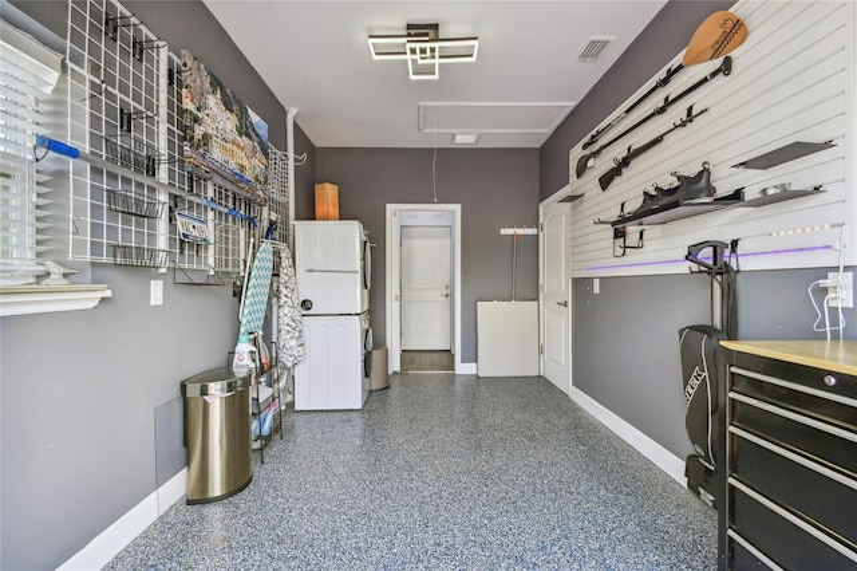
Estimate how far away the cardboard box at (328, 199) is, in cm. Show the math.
Edges: (326, 182), (327, 220)
Real size ≈ 39.9 cm
Size in the image = √((327 - 326)² + (220 - 182)²) = 38 px
Focal length ≈ 350 px
Distance = focal length × real size / size in the image = 350 × 39.9 / 38 = 367.5 cm
